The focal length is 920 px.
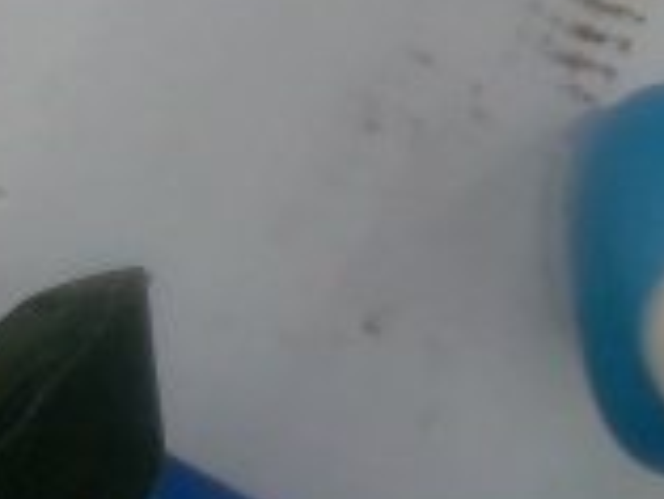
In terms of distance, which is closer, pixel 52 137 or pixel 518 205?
pixel 518 205

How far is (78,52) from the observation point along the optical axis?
14.37 inches

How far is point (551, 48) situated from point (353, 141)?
81 millimetres

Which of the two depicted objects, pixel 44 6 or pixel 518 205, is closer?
pixel 518 205

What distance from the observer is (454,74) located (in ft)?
1.112

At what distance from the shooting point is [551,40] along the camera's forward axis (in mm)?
331

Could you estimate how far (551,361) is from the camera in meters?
0.343

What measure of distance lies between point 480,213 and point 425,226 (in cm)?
2.1

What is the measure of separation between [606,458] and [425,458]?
70 mm

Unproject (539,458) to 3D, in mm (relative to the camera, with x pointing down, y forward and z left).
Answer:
(81, 347, -80)

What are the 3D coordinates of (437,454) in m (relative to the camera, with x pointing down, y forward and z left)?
(0.080, 0.354, -0.042)

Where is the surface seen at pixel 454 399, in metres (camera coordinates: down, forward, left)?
(0.058, 0.351, -0.048)

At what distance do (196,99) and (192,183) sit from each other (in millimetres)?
32

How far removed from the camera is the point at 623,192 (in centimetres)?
18.0

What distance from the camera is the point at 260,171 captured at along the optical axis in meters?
0.356

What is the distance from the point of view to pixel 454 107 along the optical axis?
34.0 centimetres

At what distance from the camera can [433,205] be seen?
0.345 meters

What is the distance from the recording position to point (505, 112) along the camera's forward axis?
1.105 feet

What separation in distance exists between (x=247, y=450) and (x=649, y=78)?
21.0 cm

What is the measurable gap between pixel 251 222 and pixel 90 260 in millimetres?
66
